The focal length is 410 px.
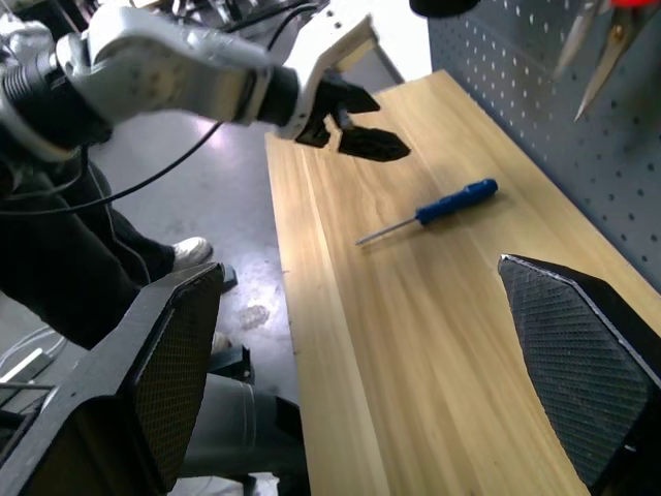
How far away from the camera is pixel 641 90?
27.8 centimetres

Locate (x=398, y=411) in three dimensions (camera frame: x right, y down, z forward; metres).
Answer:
(0.054, 0.123, 0.303)

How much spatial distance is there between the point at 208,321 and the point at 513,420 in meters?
0.26

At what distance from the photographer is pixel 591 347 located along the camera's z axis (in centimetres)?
6.8

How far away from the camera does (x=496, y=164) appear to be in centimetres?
44.9

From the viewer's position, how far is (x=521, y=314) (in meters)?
0.09

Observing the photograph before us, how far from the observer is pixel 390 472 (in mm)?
278

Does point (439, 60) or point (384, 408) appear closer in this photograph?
point (384, 408)

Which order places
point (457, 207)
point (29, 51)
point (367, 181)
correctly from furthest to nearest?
1. point (367, 181)
2. point (457, 207)
3. point (29, 51)

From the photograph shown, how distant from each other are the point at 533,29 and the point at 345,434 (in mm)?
395

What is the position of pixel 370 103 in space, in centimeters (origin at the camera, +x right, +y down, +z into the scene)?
(4.1, -13.5, 38.0)

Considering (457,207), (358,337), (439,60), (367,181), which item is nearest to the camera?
(358,337)

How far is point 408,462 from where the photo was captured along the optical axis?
0.916 feet

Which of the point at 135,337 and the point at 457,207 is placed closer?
the point at 135,337

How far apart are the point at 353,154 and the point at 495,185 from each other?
0.15 metres

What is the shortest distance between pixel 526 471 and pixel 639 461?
0.24m

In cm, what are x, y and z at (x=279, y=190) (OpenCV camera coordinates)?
(-6.1, -7.4, 53.2)

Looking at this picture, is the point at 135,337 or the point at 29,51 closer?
the point at 135,337

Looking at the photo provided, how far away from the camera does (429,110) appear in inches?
22.01

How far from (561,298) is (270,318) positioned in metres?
1.23

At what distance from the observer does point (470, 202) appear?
41.6cm

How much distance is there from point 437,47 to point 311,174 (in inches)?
12.81

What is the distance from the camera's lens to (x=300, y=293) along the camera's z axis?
40.4 centimetres
